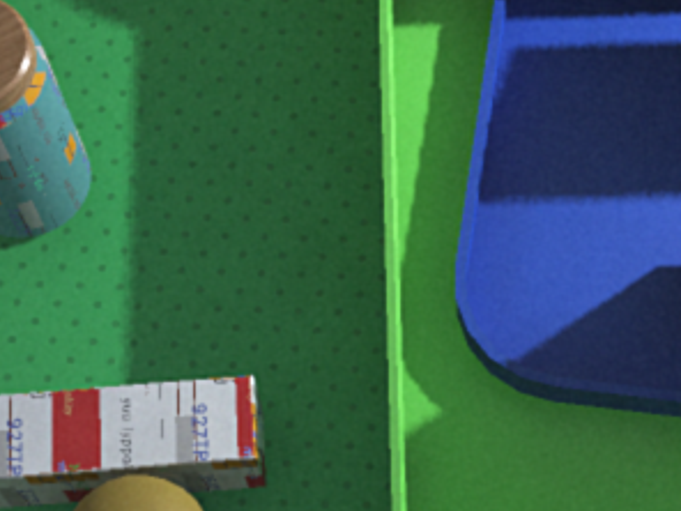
Let me know the depth of the box seen at (40, 447). I need it in m.

about 0.910 m

Quick one: depth of the spot at pixel (470, 116) in m?

about 1.014 m

depth of the spot at pixel (182, 206)
I need it in m.

about 1.007 m

Say whether the spot at pixel (288, 185) is located less than 2 m from the camera that shot this. (Y/N)

Y

Tell me the distance from the viewpoint to the spot at pixel (458, 321). I need it in m.

about 0.965 m

how far away is the spot at pixel (134, 277) from the camera in this shot
I need it in m.

about 0.992 m

Could you tell me how far apart the box seen at (40, 447) and the spot at pixel (470, 116) really are in m?

about 0.280 m

Report the point-to-point distance between the spot at pixel (288, 185) and the spot at pixel (458, 321). I need it in m.

about 0.117 m

